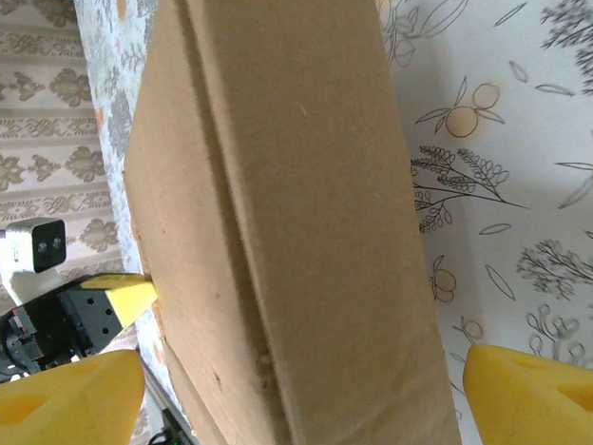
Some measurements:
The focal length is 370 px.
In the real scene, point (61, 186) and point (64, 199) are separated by 0.023 meters, point to point.
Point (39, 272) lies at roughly 0.312 meters from the camera.
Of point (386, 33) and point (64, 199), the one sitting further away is point (64, 199).
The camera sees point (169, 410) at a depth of 0.619 meters.
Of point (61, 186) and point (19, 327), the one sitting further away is point (61, 186).
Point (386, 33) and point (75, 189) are 0.726 meters apart.
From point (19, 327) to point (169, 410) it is 0.394 meters.
